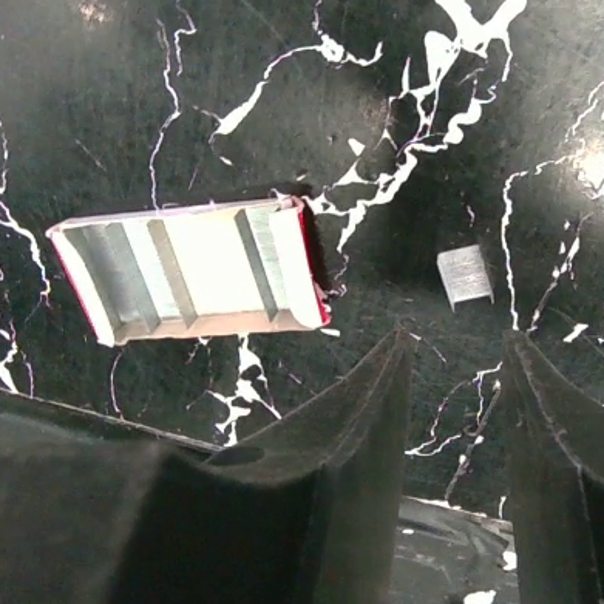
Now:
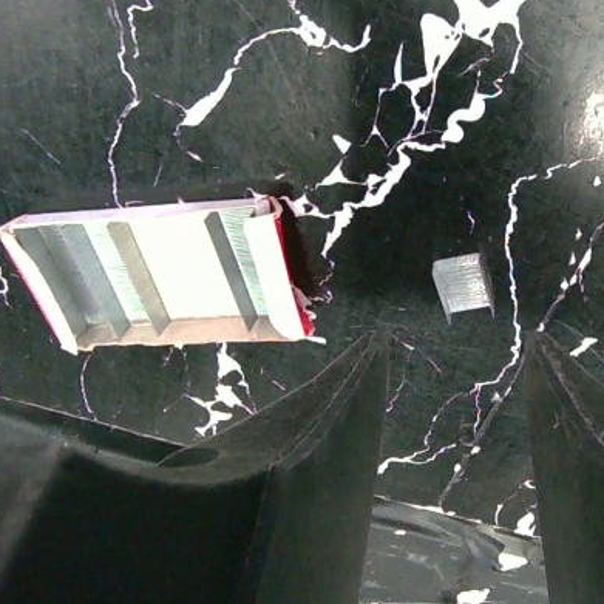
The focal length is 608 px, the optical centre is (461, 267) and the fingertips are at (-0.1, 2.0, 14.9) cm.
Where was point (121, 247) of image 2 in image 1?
[158, 245]
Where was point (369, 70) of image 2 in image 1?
[381, 81]
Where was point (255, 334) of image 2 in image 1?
[276, 325]
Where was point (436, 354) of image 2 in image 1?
[441, 343]
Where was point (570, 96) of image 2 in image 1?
[554, 100]
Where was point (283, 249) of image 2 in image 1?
[304, 242]
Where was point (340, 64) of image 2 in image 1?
[356, 76]
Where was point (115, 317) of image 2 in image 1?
[147, 313]
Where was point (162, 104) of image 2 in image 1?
[200, 114]
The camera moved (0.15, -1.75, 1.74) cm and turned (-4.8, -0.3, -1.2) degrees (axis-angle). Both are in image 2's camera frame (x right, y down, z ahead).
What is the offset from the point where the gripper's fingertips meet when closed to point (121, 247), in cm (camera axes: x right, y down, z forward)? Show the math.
In image 1: (158, 245)
Lens distortion: small
Corrected for the turn = (158, 245) rotated by (4.8, 0.3, 1.2) degrees = (161, 187)
Disparity in y = 187 − 247 = -60 px
Pixels from centre = 187 − 267 = -80 px
Depth = (focal length × move down − pixels from centre × move ahead) / disparity = (608 × (-1.75) − (-80) × 1.74) / (-60) = (-1064 − (-139.2)) / (-60) = -924.8 / (-60) = 15.4 cm
Right of the camera = (x − centre x) × depth / focal length = (121 − 461) × 15.4 / 608 = -8.6 cm
Down from the camera = (y − centre y) × depth / focal length = (247 − 267) × 15.4 / 608 = -0.5 cm
Offset = (right, down, depth) − fingertips = (-8.6, -0.5, 15.4) − (-0.1, 2.0, 14.9) = (-8.5, -2.5, 0.5) cm
Is that point where the fingertips would close? no
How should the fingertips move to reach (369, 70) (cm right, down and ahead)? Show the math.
In image 1: (381, 81)
Lens distortion: small
Corrected for the turn = (381, 81) rotated by (4.8, 0.3, 1.2) degrees = (386, 22)
Disparity in y = 22 − 70 = -48 px
Pixels from centre = 22 − 267 = -245 px
Depth = (focal length × move down − pixels from centre × move ahead) / disparity = (608 × (-1.75) − (-245) × 1.74) / (-48) = (-1064 − (-426.3)) / (-48) = -637.7 / (-48) = 13.3 cm
Right of the camera = (x − centre x) × depth / focal length = (369 − 461) × 13.3 / 608 = -2.0 cm
Down from the camera = (y − centre y) × depth / focal length = (70 − 267) × 13.3 / 608 = -4.3 cm
Offset = (right, down, depth) − fingertips = (-2.0, -4.3, 13.3) − (-0.1, 2.0, 14.9) = (-1.9, -6.3, -1.6) cm
Is that point where the fingertips would close? no
